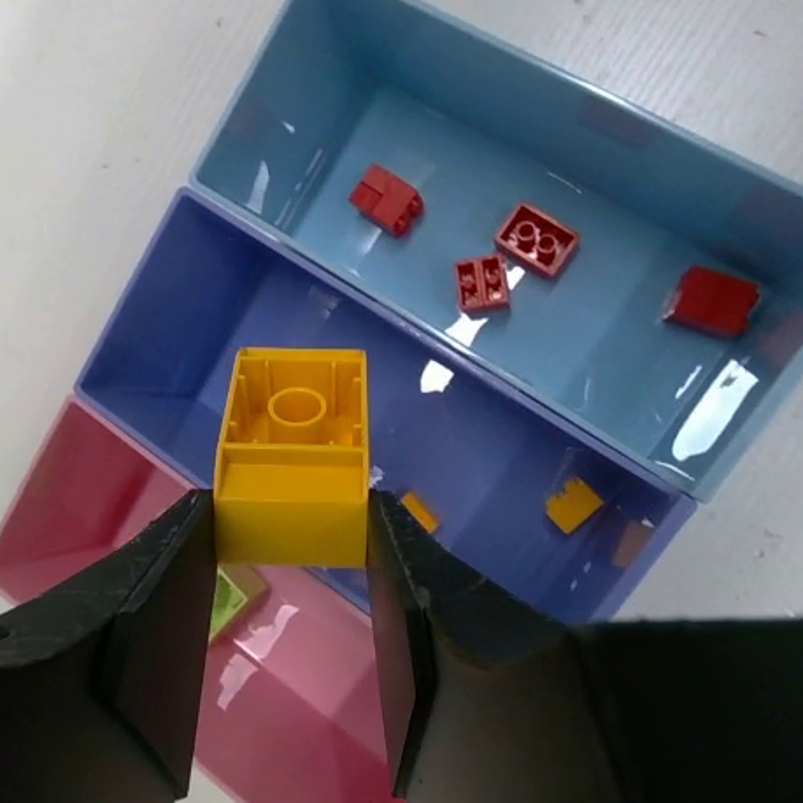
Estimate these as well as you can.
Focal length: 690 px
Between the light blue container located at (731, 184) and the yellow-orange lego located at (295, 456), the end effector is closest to the yellow-orange lego.
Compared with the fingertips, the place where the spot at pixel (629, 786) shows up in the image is lower.
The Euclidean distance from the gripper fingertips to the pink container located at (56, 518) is 135 millimeters.
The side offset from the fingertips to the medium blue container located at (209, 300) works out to 33 millimeters left.
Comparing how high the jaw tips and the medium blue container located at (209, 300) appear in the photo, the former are lower.
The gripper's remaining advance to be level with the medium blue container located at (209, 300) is 115 millimeters.
